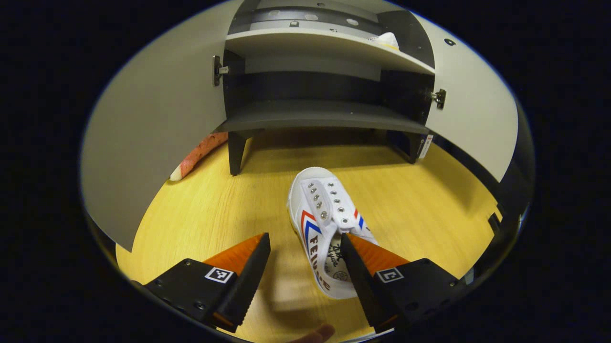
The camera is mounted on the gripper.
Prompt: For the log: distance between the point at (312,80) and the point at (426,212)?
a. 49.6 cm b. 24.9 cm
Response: a

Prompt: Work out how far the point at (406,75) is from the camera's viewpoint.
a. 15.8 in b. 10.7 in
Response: b

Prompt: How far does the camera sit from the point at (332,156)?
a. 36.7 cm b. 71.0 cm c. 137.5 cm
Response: a

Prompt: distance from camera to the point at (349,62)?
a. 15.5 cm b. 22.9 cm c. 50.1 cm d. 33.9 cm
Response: d

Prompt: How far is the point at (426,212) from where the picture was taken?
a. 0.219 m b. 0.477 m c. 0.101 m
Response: a

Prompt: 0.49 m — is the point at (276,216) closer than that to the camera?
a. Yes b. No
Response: a

